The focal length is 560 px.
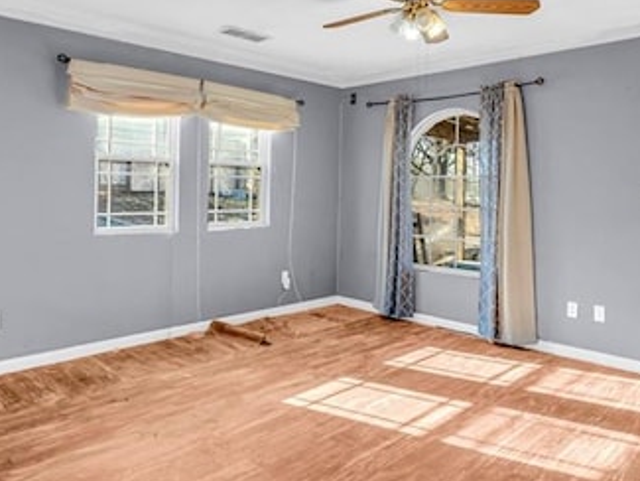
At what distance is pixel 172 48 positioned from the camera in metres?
4.60

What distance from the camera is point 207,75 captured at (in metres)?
4.90

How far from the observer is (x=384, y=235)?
5611 millimetres

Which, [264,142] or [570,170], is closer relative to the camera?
[570,170]

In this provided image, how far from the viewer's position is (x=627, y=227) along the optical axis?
4099 millimetres

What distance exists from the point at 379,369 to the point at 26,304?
2.55m

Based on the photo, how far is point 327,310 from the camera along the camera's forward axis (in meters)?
5.96

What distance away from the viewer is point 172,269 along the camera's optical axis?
15.9 feet

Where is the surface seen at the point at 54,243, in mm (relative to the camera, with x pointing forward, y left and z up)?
(4188, 1940, -4)

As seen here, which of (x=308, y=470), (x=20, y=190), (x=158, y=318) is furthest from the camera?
(x=158, y=318)

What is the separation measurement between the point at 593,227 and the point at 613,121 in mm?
824

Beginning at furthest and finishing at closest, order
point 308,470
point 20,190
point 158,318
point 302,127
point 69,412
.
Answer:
point 302,127
point 158,318
point 20,190
point 69,412
point 308,470

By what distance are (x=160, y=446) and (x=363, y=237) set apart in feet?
11.4

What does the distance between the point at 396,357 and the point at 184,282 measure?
1927mm

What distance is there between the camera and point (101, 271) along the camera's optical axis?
14.6ft

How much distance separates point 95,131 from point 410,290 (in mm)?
3185

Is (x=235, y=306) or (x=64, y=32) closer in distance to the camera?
(x=64, y=32)

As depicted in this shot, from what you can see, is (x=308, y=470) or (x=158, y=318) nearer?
(x=308, y=470)

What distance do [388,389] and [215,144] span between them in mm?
2671

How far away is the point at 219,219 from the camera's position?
5.23 meters

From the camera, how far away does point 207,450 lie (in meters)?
2.93

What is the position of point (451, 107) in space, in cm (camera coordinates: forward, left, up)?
(514, -124, 126)

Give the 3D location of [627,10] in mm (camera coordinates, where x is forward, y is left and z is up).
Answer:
(3560, -2058, 1540)
